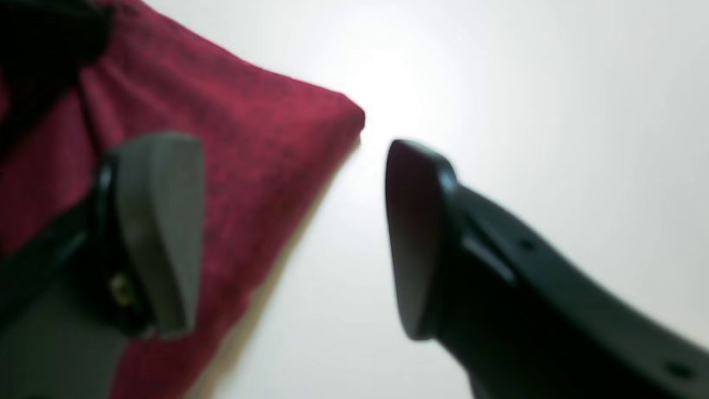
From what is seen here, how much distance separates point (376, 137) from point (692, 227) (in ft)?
0.455

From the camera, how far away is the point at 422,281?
0.293 feet

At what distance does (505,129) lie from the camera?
0.232 m

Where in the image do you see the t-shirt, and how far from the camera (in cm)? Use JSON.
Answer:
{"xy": [222, 120], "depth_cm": 21.7}

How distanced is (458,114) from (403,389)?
0.413 ft

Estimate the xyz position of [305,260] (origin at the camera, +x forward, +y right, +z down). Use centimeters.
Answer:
(20.2, -2.1, 2.6)

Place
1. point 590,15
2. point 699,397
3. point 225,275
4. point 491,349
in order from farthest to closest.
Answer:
point 590,15, point 225,275, point 491,349, point 699,397

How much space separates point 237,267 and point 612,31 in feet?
0.713

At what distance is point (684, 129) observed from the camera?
0.782ft

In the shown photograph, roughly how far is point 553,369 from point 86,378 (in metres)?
0.071

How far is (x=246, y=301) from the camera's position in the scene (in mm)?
190

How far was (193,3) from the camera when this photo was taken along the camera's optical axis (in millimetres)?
246

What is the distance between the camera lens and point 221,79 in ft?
0.745

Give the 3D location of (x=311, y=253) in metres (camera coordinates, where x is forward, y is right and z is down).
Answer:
(0.203, -0.019, 0.023)

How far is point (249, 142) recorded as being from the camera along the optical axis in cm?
21.2

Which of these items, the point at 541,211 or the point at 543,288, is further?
the point at 541,211

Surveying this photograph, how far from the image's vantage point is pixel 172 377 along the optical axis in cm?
17.1

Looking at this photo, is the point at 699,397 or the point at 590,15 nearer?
the point at 699,397
